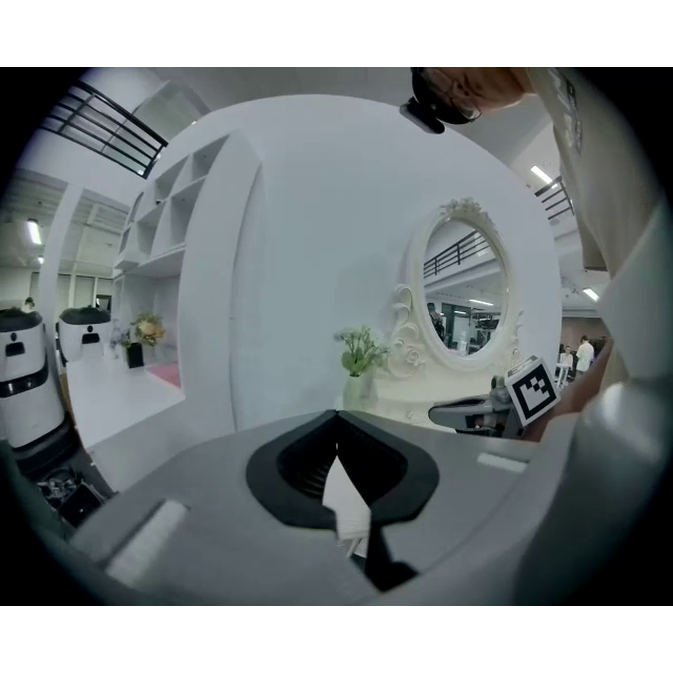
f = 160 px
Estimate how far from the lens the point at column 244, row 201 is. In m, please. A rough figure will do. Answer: Approximately 0.57 meters
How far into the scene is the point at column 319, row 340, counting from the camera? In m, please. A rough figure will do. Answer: Approximately 0.62 meters
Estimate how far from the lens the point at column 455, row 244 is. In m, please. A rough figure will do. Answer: Approximately 0.52 meters
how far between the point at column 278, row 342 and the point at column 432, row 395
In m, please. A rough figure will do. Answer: Approximately 0.59 meters
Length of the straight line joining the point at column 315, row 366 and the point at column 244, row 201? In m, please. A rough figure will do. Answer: Approximately 0.86 meters
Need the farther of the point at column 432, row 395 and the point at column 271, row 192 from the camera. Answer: The point at column 271, row 192
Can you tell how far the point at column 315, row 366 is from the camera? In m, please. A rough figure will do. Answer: Approximately 0.62 meters
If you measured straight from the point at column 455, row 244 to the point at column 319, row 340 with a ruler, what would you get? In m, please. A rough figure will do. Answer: Approximately 0.70 meters
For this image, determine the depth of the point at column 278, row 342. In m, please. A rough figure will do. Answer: Approximately 0.63 meters
